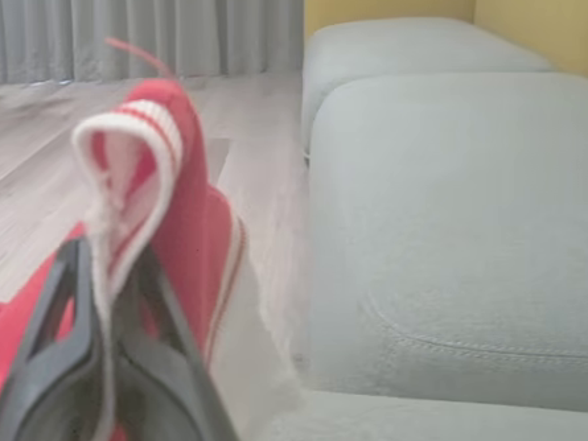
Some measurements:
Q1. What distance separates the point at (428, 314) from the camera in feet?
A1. about 2.0 ft

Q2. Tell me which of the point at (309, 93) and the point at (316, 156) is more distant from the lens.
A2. the point at (309, 93)

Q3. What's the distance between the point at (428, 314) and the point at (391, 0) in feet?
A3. about 7.8 ft

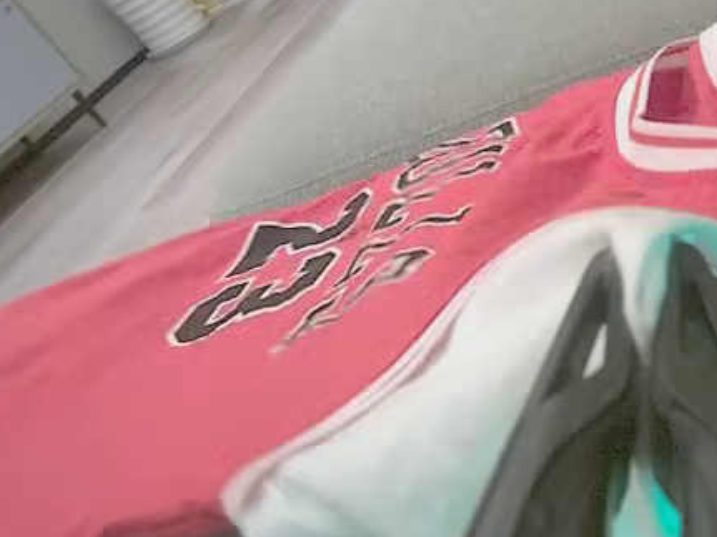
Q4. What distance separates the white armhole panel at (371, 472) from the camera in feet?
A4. about 0.5 ft

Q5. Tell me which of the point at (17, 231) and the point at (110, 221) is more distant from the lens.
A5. the point at (17, 231)

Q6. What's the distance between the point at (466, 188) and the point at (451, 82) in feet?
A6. about 0.9 ft

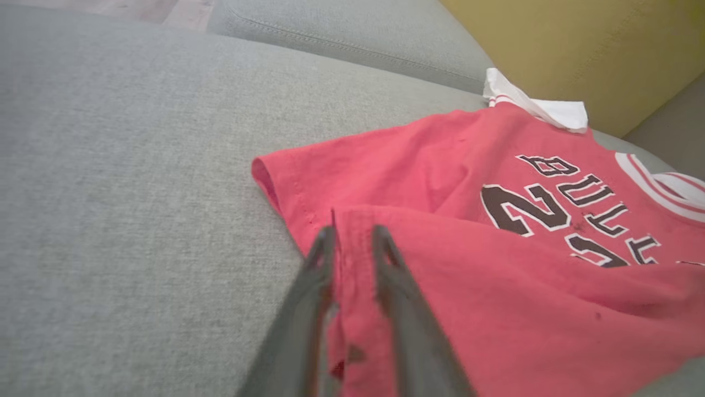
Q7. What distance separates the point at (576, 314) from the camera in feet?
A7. about 0.4 ft

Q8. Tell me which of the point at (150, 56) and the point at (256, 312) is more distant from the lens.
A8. the point at (150, 56)

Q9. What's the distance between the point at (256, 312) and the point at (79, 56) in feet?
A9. about 0.7 ft

